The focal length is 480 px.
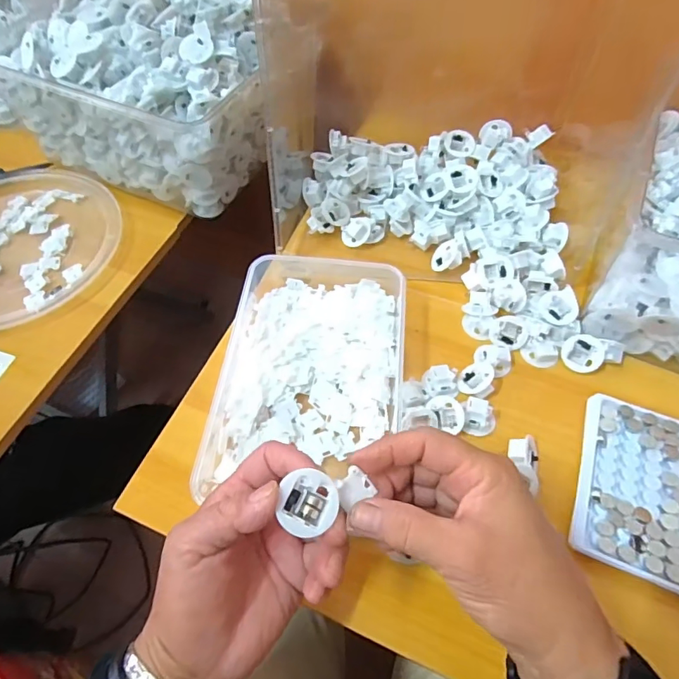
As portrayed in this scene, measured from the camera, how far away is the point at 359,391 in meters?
0.406

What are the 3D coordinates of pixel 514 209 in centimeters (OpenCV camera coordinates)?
(17.7, -13.3, 49.3)

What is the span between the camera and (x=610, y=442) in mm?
388

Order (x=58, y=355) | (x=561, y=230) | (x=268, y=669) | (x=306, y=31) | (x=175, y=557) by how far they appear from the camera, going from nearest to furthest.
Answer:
(x=175, y=557) < (x=268, y=669) < (x=58, y=355) < (x=561, y=230) < (x=306, y=31)

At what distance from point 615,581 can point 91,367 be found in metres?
0.886

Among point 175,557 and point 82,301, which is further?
point 82,301

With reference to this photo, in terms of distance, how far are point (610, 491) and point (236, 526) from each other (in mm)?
285

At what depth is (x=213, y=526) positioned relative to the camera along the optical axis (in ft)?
0.766

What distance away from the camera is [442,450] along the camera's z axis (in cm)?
25.2

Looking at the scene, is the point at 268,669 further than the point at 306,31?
No

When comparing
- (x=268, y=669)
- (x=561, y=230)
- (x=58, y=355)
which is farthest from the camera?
(x=561, y=230)

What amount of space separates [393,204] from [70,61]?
0.356m

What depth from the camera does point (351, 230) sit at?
503 millimetres

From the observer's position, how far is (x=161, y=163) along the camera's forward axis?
1.572 ft

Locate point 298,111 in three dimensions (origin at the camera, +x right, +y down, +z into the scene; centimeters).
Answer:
(-5.1, -27.9, 57.2)

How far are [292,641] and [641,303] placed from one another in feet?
1.344

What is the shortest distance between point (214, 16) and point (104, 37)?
114 mm

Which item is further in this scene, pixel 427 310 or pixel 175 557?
pixel 427 310

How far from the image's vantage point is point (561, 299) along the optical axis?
45.4 centimetres

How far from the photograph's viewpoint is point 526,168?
50.1 centimetres

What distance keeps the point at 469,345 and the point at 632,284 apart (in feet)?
0.461

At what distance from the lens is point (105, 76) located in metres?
0.455

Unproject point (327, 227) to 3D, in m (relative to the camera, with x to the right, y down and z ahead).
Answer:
(-0.014, -0.123, 0.514)
